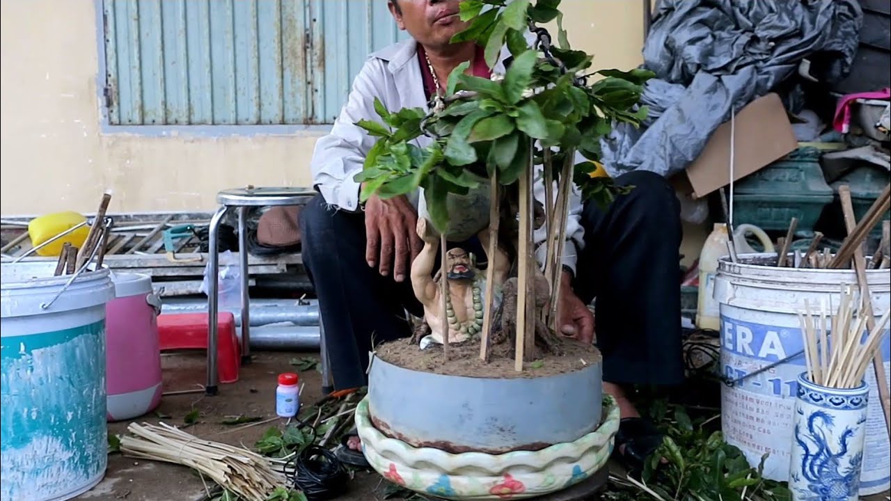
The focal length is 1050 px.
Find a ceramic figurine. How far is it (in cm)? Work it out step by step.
Pixel: (457, 286)
Endpoints: (426, 219), (460, 342)
Size in pixels = sqrt((460 - 426)^2 + (342 - 219)^2) = 128 px
Physical size: about 18.7 cm
Distance from the camera = focal length * physical size / size in pixels = 1050 * 18.7 / 128 = 153.4 cm
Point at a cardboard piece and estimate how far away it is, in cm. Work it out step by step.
Pixel: (747, 149)
Endpoints: (681, 191), (786, 114)
Size in pixels = sqrt((786 - 681)^2 + (191 - 114)^2) = 130 px
Physical size: about 33.5 cm
Distance from the camera = focal length * physical size / size in pixels = 1050 * 33.5 / 130 = 270.6 cm
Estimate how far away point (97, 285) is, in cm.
177.0
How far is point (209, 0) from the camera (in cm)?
311.7
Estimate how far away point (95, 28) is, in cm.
314.3
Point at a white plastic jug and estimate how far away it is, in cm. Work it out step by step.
Pixel: (712, 266)
Endpoints: (696, 325), (741, 225)
Size in pixels = sqrt((741 - 696)^2 + (325 - 225)^2) = 110 px
Physical size: about 27.7 cm
Distance from the camera = focal length * physical size / size in pixels = 1050 * 27.7 / 110 = 264.4 cm
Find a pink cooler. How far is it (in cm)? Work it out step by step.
Pixel: (132, 348)
Endpoints: (132, 273), (132, 417)
Size in pixels = 417 - 273 = 144 px
Physical size: about 28.5 cm
Distance from the camera = focal length * physical size / size in pixels = 1050 * 28.5 / 144 = 207.8 cm
